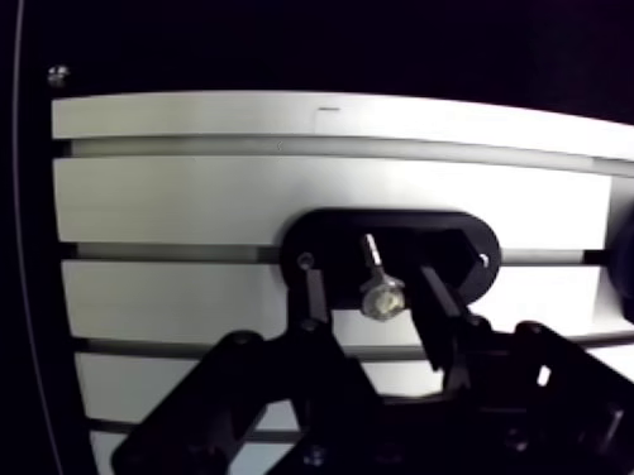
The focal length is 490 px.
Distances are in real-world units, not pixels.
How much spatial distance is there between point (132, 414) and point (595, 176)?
0.906 ft

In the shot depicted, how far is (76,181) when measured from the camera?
0.207 metres

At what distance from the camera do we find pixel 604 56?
21.5cm

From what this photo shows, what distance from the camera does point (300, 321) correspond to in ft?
0.462

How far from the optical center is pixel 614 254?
230 millimetres

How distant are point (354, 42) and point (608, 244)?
17.3cm

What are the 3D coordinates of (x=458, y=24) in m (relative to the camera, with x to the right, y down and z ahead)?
(0.068, -0.101, 0.208)

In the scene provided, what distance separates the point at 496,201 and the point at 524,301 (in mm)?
56

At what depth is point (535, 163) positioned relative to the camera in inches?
8.96

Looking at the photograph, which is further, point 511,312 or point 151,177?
point 511,312

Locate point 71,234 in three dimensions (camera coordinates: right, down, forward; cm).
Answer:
(-11.7, -0.2, 21.1)

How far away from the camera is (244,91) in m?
0.206

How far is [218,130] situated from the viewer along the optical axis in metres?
0.208

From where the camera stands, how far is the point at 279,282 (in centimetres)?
22.4

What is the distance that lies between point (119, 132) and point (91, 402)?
14.3 centimetres

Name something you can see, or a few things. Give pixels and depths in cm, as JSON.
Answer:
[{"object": "black oval plate", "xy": [463, 240], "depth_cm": 21.4}, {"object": "desk", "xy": [196, 202], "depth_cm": 21.4}]

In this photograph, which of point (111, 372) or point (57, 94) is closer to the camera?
point (57, 94)
